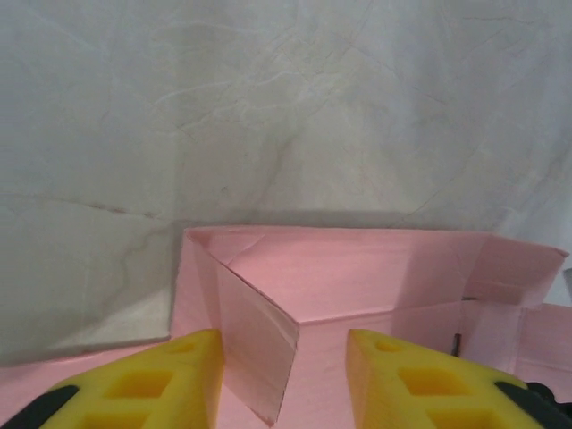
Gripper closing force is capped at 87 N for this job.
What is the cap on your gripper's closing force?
87 N
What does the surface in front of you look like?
It is a pale grey, marble-like surface with light veins and a darker line running across part of it.
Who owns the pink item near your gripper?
Can't tell from the photo.
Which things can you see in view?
A pink folded card box, yellow gripper fingers, a marbled grey surface.
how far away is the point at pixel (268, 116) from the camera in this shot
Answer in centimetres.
12 cm
